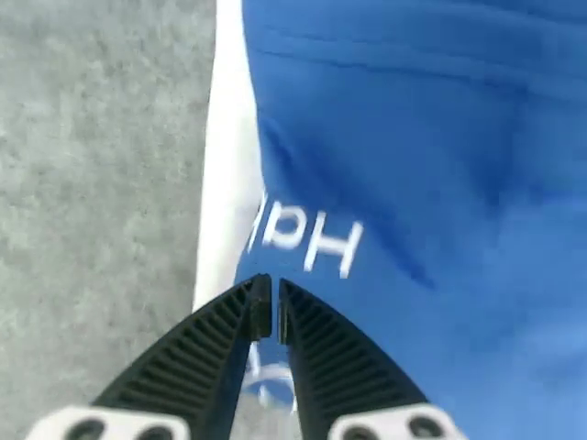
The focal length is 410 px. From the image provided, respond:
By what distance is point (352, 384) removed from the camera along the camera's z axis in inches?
3.46

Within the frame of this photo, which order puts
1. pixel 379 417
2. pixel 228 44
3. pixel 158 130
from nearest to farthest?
pixel 379 417
pixel 228 44
pixel 158 130

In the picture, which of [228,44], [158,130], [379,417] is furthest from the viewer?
[158,130]

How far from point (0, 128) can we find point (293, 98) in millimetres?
118

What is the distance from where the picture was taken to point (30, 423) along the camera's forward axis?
0.23 m

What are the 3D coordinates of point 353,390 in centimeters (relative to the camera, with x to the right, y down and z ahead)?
(1.1, 3.5, 8.6)

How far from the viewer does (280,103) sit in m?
0.15

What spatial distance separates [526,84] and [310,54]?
77mm

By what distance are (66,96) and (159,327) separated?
0.11 metres

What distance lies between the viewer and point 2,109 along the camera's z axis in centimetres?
16.0

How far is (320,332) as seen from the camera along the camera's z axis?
0.11 metres

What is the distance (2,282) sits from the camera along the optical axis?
0.626 ft

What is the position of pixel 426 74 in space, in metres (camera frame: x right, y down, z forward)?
(0.042, -0.049, 0.139)

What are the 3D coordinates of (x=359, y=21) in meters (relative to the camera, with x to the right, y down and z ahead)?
(0.019, -0.067, 0.140)

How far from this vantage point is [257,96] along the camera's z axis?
5.78 inches

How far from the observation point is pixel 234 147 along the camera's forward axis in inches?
6.01

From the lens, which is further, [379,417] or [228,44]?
[228,44]

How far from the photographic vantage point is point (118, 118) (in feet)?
0.53

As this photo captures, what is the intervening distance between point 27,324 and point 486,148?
0.22 meters

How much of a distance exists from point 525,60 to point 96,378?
0.24m

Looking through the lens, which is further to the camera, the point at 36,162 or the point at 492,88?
the point at 36,162

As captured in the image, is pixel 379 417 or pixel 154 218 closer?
pixel 379 417

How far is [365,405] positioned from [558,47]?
0.453ft
